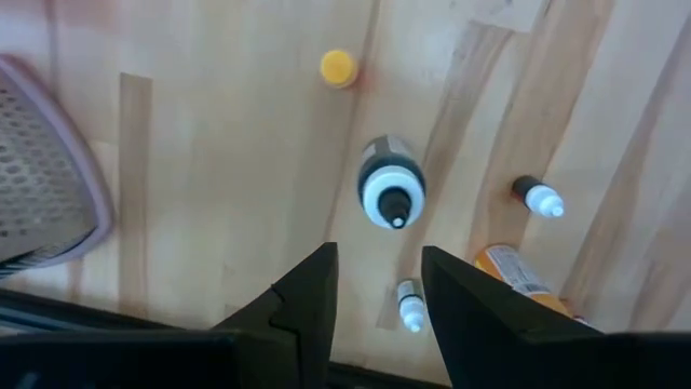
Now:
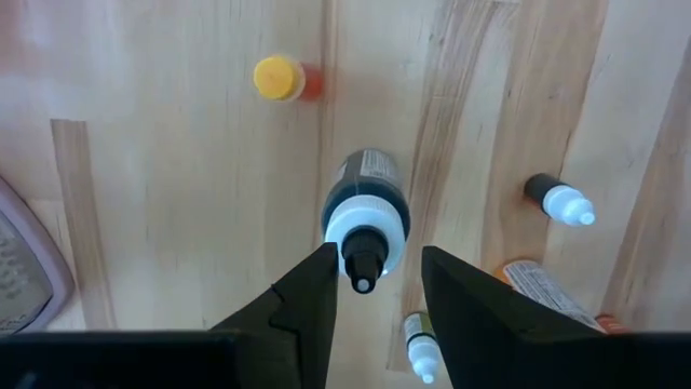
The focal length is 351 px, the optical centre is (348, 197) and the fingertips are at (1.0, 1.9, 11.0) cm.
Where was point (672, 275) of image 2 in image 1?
[618, 273]
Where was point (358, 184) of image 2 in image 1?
[391, 157]
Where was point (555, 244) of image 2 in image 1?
[531, 235]
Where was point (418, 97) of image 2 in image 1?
[437, 99]
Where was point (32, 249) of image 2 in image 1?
[86, 183]
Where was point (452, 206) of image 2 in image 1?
[451, 194]
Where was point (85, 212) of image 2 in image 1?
[137, 158]
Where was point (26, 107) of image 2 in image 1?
[101, 59]
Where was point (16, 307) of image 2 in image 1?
[58, 233]
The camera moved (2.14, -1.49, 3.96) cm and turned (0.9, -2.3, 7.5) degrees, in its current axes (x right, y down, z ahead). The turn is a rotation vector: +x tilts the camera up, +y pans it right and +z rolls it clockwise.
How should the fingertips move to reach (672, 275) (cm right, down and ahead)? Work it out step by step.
Match in image 1: (618, 273)
Lens distortion: small
Corrected for the turn = (618, 273) rotated by (-0.9, 2.3, -7.5) degrees = (650, 243)
Shift in y = 243 − 275 = -32 px
Pixels from centre = 243 − 197 = 46 px
Depth = (focal length × move down − pixels from centre × move ahead) ÷ shift = (351 × (-1.49) − 46 × 3.96) ÷ (-32) = (-522.99 − 182.16) ÷ (-32) = -705.15 ÷ (-32) = 22.0 cm
Right of the camera ≈ 20.6 cm
Down from the camera ≈ 4.9 cm
From the fingertips = (right, down, depth) − fingertips = (20.6, 4.9, 22.0) − (1.0, 1.9, 11.0) = (19.6, 3.0, 11.0) cm
Would the fingertips close on that exact spot? no
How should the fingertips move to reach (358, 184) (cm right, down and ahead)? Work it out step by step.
Match in image 1: (391, 157)
Lens distortion: small
Corrected for the turn = (391, 157) rotated by (-0.9, 2.3, -7.5) degrees = (400, 156)
Shift in x = 400 − 358 = 42 px
Pixels from centre = 400 − 348 = 52 px
Depth = (focal length × move right − pixels from centre × move ahead) ÷ shift = (351 × 2.14 − 52 × 3.96) ÷ 42 = (751.14 − 205.92) ÷ 42 = 545.22 ÷ 42 = 13.0 cm
Right of the camera = (x − centre x) × depth ÷ focal length = (358 − 348) × 13.0 ÷ 351 = 0.4 cm
Down from the camera = (y − centre y) × depth ÷ focal length = (184 − 197) × 13.0 ÷ 351 = -0.5 cm
From the fingertips = (right, down, depth) − fingertips = (0.4, -0.5, 13.0) − (1.0, 1.9, 11.0) = (-0.6, -2.4, 2.0) cm
Would the fingertips close on that exact spot? no
